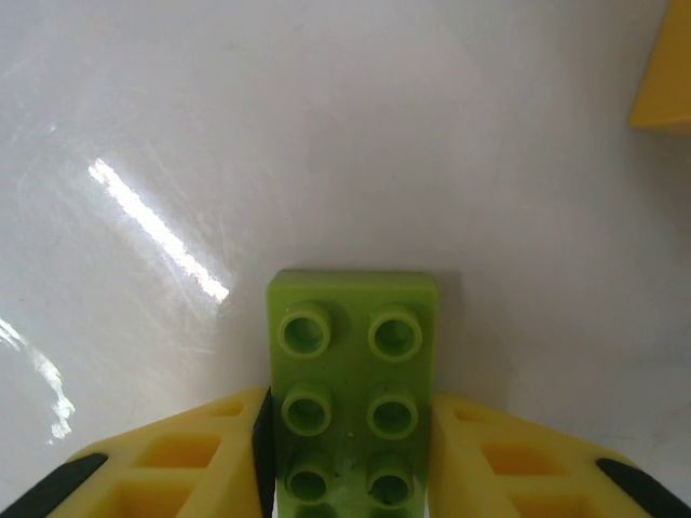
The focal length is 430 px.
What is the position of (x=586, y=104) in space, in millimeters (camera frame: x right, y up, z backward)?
(44, 28, -75)

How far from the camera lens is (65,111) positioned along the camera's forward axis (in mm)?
82

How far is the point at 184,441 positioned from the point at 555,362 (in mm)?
74

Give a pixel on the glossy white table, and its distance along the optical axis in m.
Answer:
(162, 108), 0.080 m

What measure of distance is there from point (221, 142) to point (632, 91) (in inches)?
2.96

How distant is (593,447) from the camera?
6.7 cm

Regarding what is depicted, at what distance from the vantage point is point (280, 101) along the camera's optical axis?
79mm

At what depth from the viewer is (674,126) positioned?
70 mm

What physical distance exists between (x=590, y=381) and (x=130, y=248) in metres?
0.100

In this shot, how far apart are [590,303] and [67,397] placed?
11.7cm

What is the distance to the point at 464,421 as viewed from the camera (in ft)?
0.249

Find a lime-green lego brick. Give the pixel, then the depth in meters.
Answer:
(352, 378), 0.079 meters

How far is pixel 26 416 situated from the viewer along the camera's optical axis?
0.101m

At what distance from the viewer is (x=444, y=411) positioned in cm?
8.0

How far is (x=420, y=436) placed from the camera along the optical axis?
3.20 inches

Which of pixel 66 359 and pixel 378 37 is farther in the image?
pixel 66 359

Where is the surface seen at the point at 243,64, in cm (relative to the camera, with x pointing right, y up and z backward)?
(-1.8, 3.6, -7.7)

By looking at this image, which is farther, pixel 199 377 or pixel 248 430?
pixel 199 377
